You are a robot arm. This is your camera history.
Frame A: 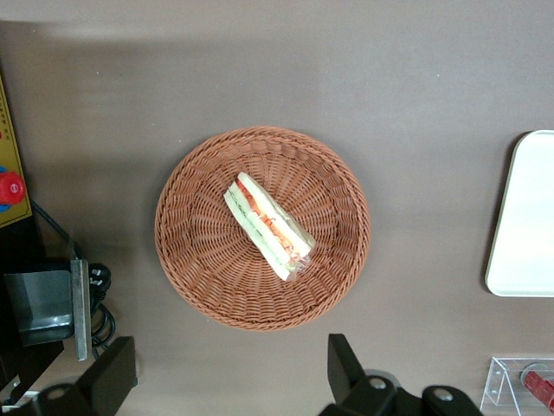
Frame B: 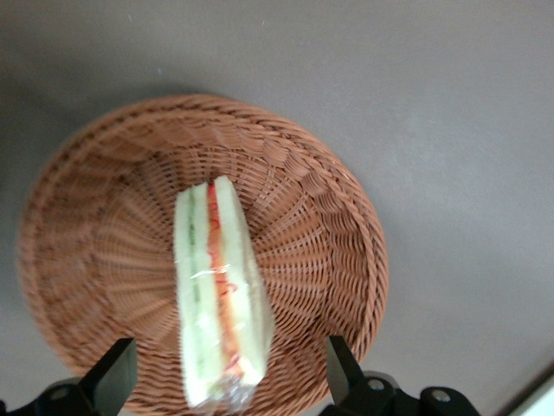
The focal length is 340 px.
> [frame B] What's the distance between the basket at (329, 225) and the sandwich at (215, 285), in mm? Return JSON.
{"answer_mm": 112}
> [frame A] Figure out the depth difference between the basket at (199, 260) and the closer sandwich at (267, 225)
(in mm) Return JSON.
{"answer_mm": 96}
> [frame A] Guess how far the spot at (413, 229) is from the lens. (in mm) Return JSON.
{"answer_mm": 515}
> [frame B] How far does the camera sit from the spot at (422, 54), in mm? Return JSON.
{"answer_mm": 262}
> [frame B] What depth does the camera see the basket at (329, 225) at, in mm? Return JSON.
{"answer_mm": 285}
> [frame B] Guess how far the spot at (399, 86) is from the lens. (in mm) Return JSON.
{"answer_mm": 269}
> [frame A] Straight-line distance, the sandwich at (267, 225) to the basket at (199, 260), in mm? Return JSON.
{"answer_mm": 152}
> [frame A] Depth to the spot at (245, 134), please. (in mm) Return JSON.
{"answer_mm": 417}
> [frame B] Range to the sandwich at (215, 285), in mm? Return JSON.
{"answer_mm": 219}
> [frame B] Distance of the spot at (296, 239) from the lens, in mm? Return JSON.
{"answer_mm": 288}
